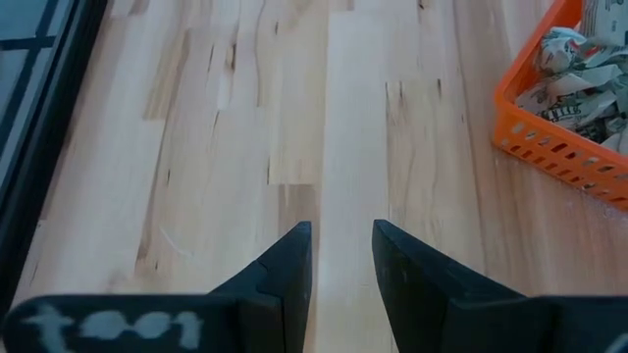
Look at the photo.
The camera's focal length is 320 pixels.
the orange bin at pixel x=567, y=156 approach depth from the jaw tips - 0.057 meters
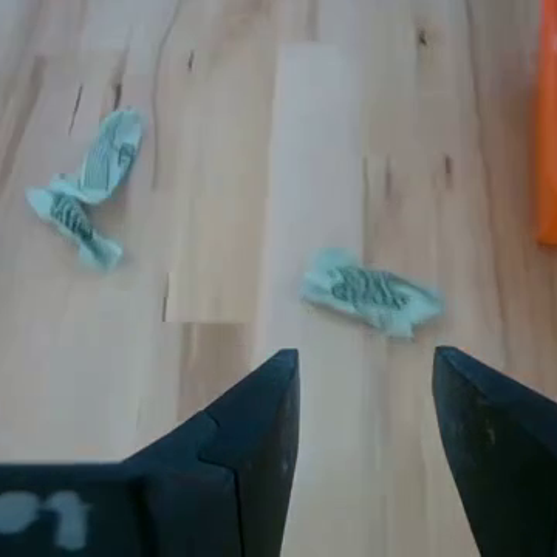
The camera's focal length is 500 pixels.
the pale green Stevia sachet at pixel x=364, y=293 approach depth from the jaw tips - 0.086 meters
